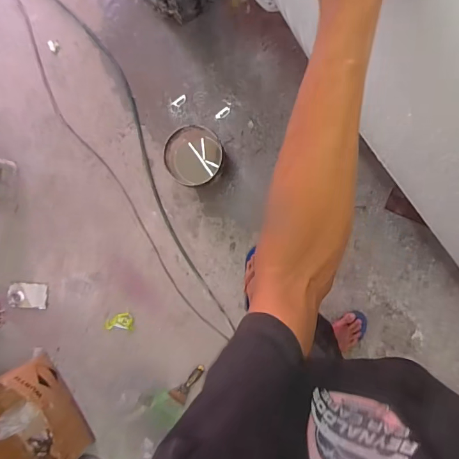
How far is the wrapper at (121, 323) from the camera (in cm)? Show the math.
Edges: (105, 322), (134, 324)
Real size ≈ 11.6 cm
Size in pixels = √((134 - 105)² + (324 - 322)²) = 29 px
Focal length ≈ 380 px
Depth = focal length · real size / size in pixels = 380 · 11.6 / 29 = 152.0 cm
